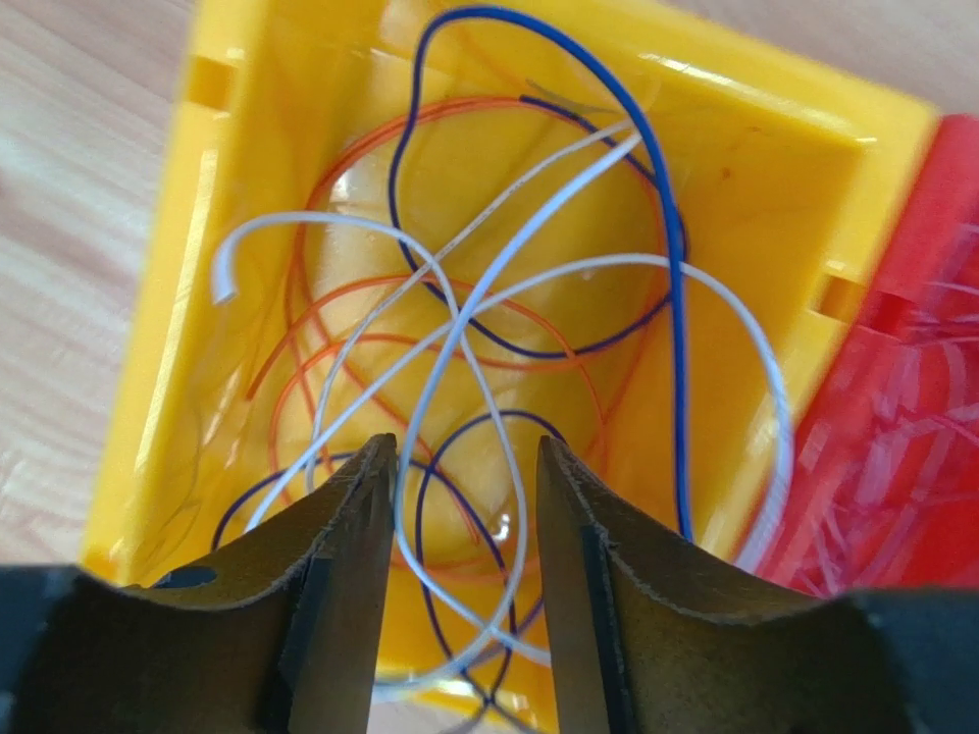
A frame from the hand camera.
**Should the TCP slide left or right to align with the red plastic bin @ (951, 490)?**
To reach the red plastic bin @ (951, 490), the hand has to go right.

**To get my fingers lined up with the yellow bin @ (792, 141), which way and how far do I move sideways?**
The left-right offset of the yellow bin @ (792, 141) with respect to the end effector is 0.059m right.

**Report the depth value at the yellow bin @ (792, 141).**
The z-distance from the camera to the yellow bin @ (792, 141) is 0.118m.

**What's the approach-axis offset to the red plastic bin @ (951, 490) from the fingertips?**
The forward distance from the fingertips along the gripper's axis to the red plastic bin @ (951, 490) is 0.022m.

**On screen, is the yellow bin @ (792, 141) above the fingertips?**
Yes.

